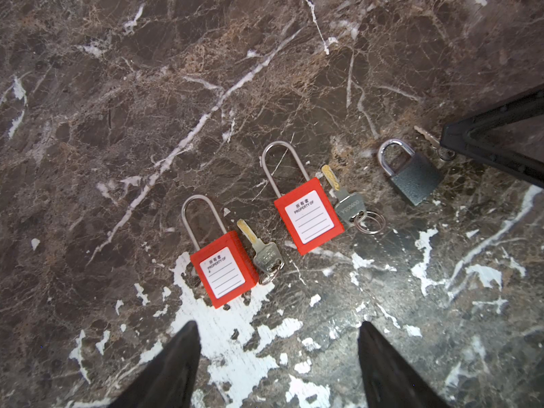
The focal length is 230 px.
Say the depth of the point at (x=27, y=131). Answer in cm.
Around 22.8 cm

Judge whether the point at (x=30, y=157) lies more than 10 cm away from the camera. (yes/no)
Yes

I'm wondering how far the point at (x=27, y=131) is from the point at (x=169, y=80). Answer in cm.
Around 15.1 cm

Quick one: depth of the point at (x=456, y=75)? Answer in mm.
Around 184 mm

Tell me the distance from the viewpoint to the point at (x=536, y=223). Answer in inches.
Around 6.9 in

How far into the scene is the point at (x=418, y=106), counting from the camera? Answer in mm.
Around 187 mm

